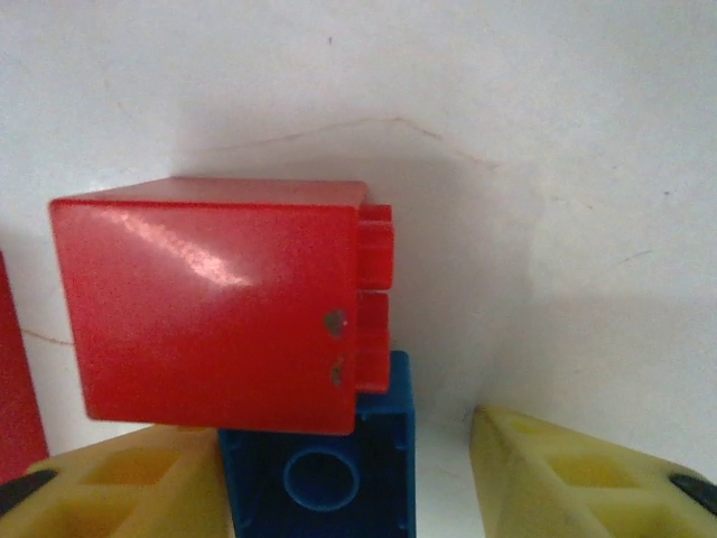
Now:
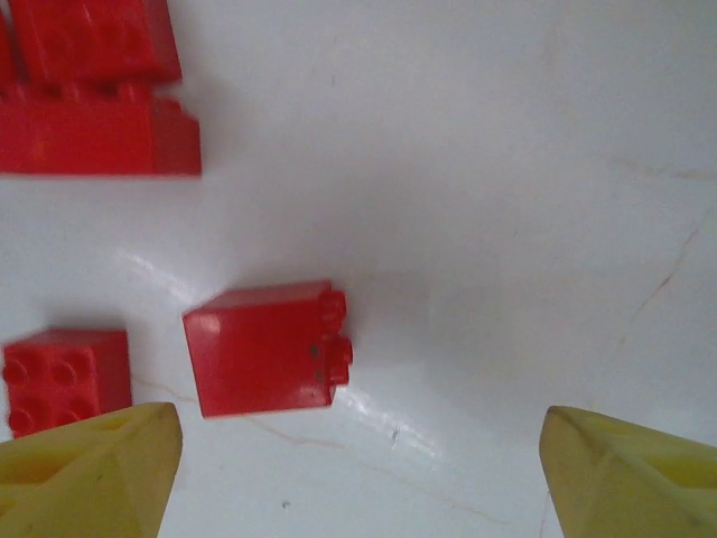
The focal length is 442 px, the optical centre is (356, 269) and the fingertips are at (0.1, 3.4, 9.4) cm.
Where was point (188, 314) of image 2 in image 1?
[66, 201]
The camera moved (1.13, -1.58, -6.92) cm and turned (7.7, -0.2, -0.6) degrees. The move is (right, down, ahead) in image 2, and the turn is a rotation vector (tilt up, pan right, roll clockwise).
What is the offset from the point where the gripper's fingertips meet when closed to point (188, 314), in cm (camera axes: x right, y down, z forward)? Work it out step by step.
In image 1: (66, 201)
Lens distortion: small
Corrected for the turn = (66, 201) rotated by (-7.7, 0.2, 0.6) degrees = (72, 258)
Parallax in x = 72 − 188 = -116 px
Pixels from centre = 72 − 356 = -284 px
Depth = (focal length × move right − pixels from centre × move ahead) ÷ parallax = (442 × 1.13 − (-284) × (-6.92)) ÷ (-116) = (499.46 − 1965.28) ÷ (-116) = -1465.82 ÷ (-116) = 12.6 cm
Right of the camera = (x − centre x) × depth ÷ focal length = (188 − 356) × 12.6 ÷ 442 = -4.8 cm
Down from the camera = (y − centre y) × depth ÷ focal length = (314 − 269) × 12.6 ÷ 442 = 1.3 cm
From the fingertips = (right, down, depth) − fingertips = (-4.8, 1.3, 12.6) − (0.1, 3.4, 9.4) = (-4.9, -2.1, 3.2) cm
Between the fingers? no
